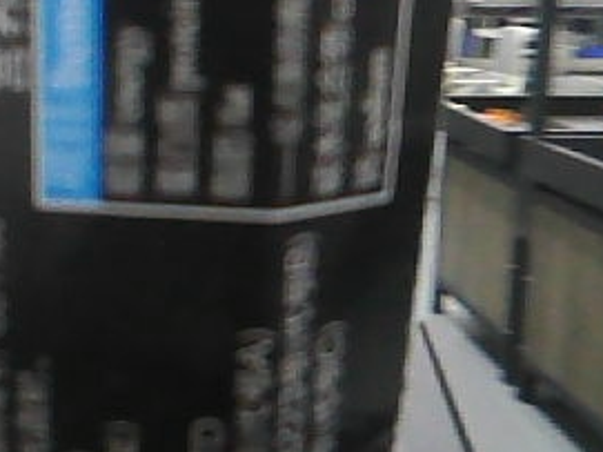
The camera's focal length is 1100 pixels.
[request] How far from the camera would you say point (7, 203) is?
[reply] 67 millimeters
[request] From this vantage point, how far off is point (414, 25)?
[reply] 70 millimeters
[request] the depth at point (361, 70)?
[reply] 68 millimeters
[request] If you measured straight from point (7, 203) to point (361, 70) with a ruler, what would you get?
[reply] 23 millimeters
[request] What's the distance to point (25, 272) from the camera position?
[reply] 69 millimeters
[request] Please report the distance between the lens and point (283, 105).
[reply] 66 millimeters
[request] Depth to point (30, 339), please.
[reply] 70 millimeters
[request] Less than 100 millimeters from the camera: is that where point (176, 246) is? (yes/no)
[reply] Yes
